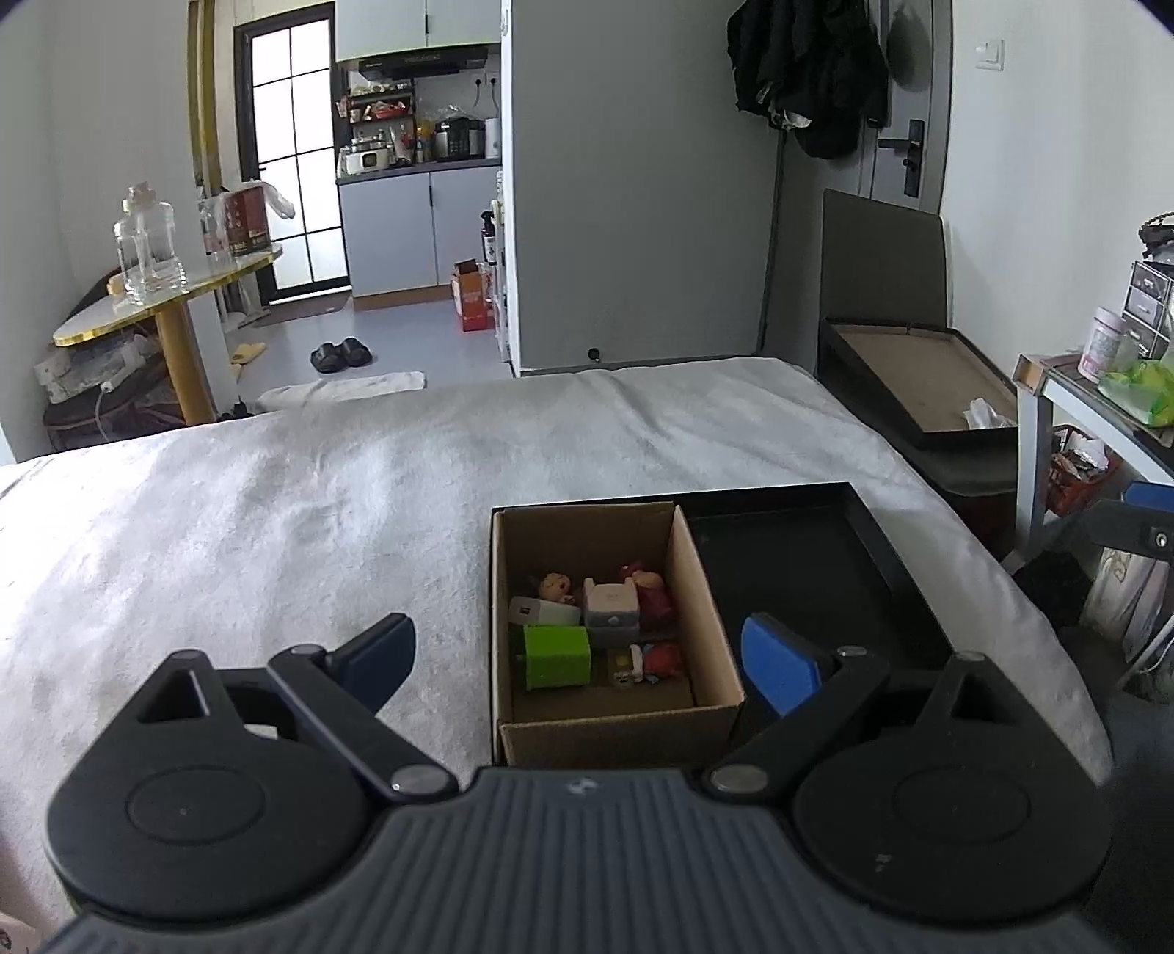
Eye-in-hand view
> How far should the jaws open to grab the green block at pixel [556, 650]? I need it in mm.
Looks like 49 millimeters.
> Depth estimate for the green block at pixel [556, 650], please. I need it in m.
Depth: 0.391 meters.
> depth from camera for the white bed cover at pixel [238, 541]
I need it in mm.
570 millimeters from the camera.
